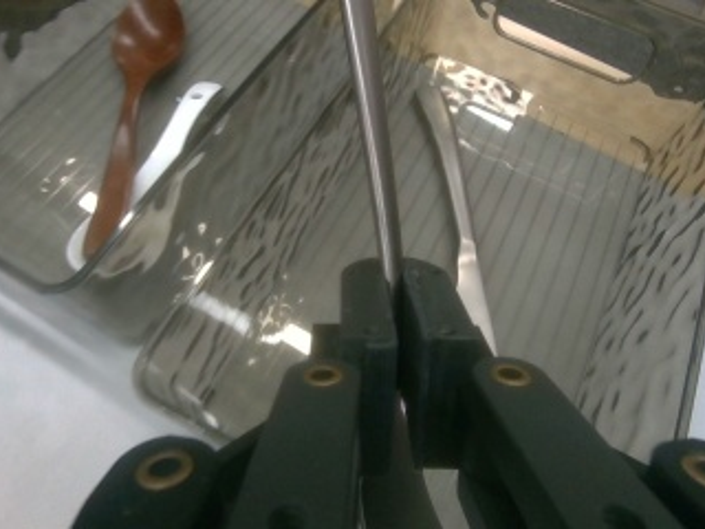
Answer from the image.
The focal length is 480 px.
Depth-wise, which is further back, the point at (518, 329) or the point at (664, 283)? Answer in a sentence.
I think the point at (518, 329).

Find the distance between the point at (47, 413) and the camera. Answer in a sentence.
It's roughly 20.4 cm from the lens.

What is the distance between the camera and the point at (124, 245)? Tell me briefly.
16.3 cm.

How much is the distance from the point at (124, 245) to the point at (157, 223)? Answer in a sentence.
The distance is about 1.6 cm.

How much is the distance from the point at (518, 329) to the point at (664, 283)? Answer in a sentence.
They're about 6.5 cm apart.

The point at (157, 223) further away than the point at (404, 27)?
No.

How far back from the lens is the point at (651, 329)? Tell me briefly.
Looks like 18.8 cm.

